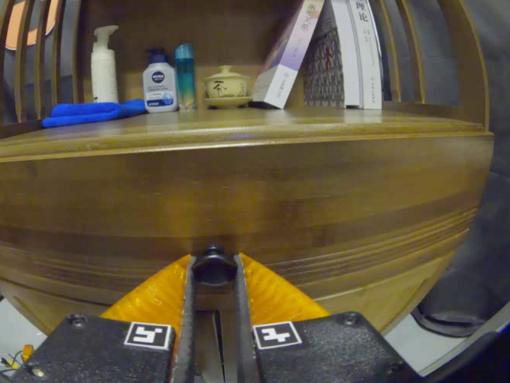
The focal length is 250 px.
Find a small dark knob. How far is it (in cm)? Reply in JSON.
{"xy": [213, 268], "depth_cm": 12.9}
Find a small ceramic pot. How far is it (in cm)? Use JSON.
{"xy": [227, 85], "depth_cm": 43.2}
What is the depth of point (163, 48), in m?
0.48
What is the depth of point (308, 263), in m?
0.15
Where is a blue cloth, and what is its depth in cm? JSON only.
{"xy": [69, 114], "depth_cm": 33.7}
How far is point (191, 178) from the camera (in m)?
0.14
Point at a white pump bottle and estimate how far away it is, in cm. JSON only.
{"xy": [104, 56], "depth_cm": 41.6}
